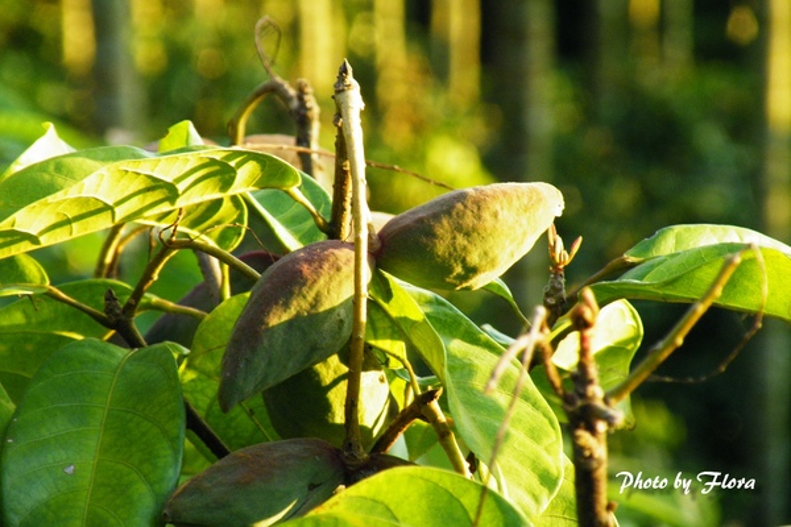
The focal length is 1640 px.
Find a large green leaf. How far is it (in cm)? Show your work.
Position in the image: (469, 399)
Edges: (382, 273), (554, 492)
Size in the image = √((554 - 382)² + (492 - 273)²) = 278 px
True size ≈ 10.5 cm
Distance from the camera = focal length × true size / size in the image = 1640 × 10.5 / 278 = 61.9 cm
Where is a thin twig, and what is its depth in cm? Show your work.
Position in the image: (363, 270)
Edges: (347, 65), (359, 460)
Size in the image = √((359 - 347)² + (460 - 65)²) = 395 px
True size ≈ 14.5 cm
Distance from the camera = focal length × true size / size in the image = 1640 × 14.5 / 395 = 60.2 cm
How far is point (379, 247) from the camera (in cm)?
61.7
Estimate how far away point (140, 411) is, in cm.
65.0
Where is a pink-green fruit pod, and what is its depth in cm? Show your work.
Position in the image: (467, 235)
Edges: (377, 265), (562, 202)
Size in the image = √((562 - 377)² + (265 - 202)²) = 195 px
True size ≈ 7.3 cm
Distance from the camera = focal length × true size / size in the image = 1640 × 7.3 / 195 = 61.4 cm
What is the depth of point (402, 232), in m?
0.61
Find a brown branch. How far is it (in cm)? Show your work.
Position in the image: (405, 420)
Edges: (372, 452), (437, 389)
Size in the image = √((437 - 372)² + (452 - 389)²) = 91 px
True size ≈ 3.5 cm
Distance from the camera = focal length × true size / size in the image = 1640 × 3.5 / 91 = 63.1 cm
